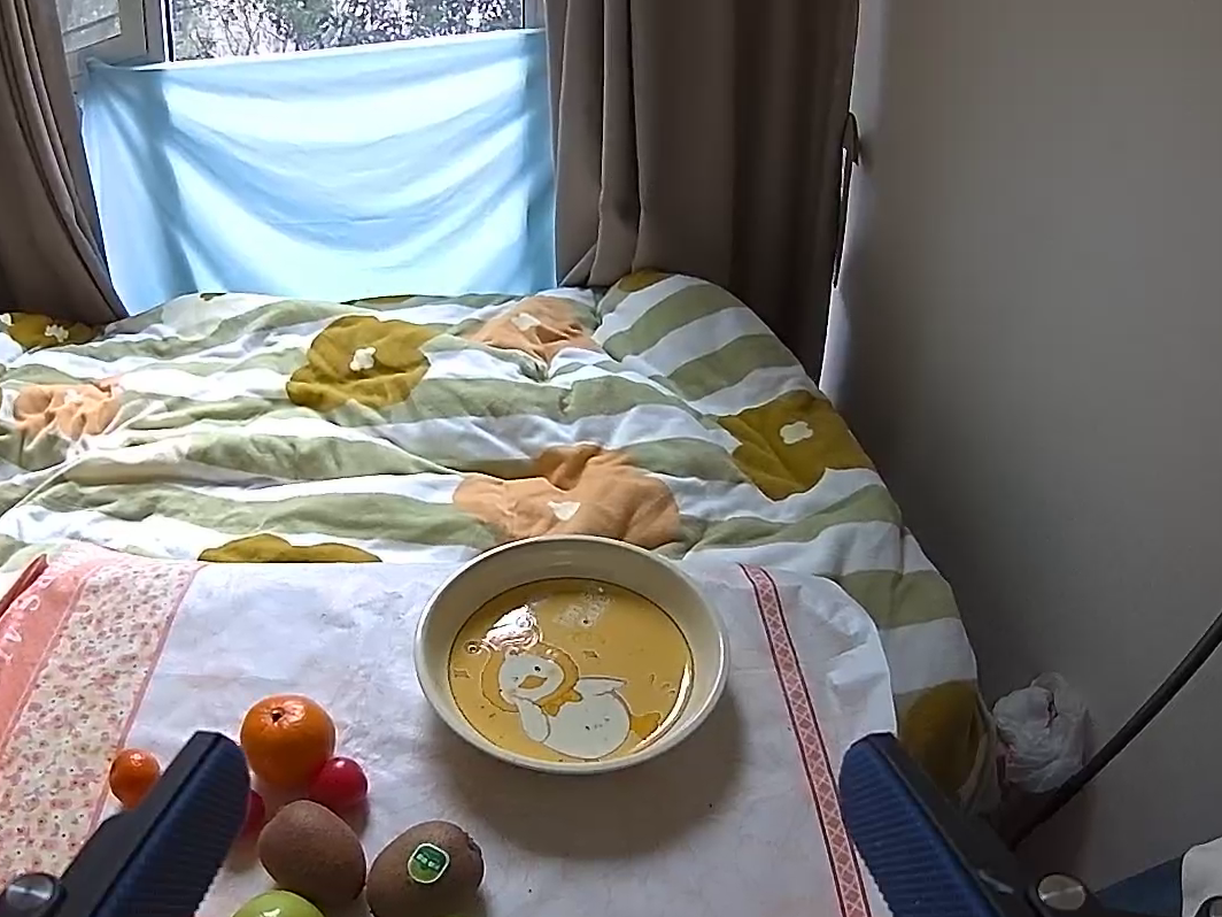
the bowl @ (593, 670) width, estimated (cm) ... 20
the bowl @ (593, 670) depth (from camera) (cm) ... 46
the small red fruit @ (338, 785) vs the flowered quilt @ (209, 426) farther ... flowered quilt
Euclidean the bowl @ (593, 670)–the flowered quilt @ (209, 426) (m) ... 0.83
